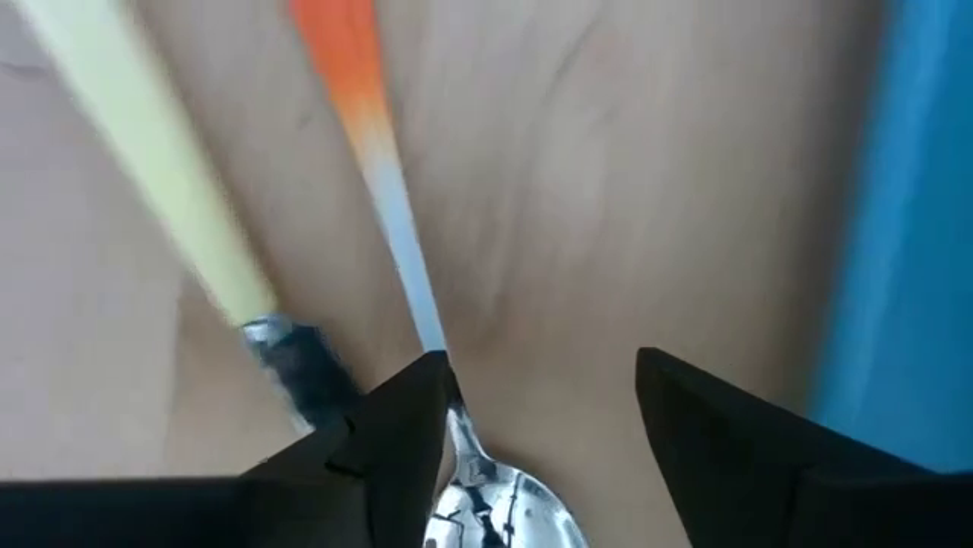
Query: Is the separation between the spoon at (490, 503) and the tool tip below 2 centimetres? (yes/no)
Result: No.
